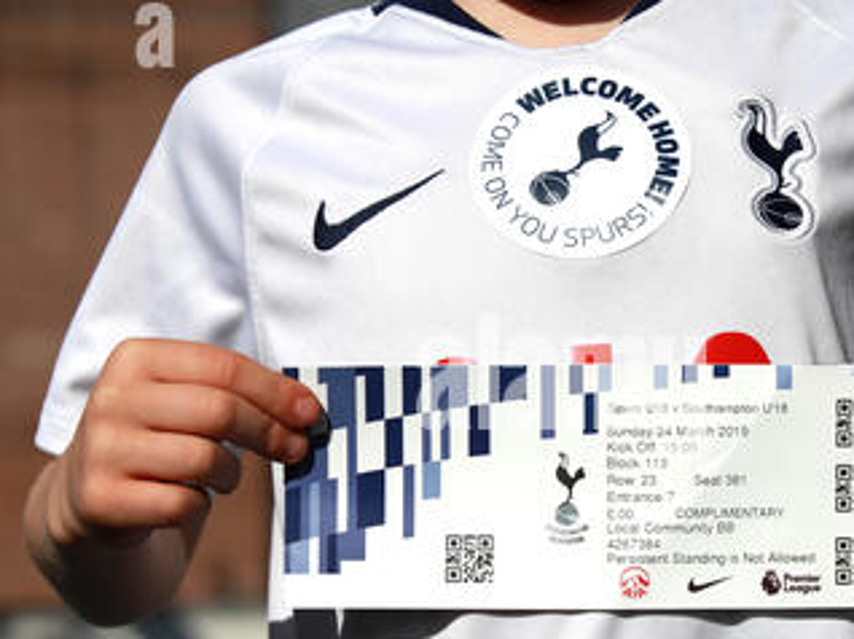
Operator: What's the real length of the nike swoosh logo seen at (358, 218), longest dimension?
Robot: ~49mm
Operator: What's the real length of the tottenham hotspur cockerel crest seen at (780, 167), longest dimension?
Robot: ~48mm
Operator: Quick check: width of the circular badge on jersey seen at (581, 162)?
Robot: ~74mm
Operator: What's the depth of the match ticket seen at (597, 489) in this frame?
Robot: ~709mm
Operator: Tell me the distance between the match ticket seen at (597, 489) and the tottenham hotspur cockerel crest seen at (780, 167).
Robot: ~126mm
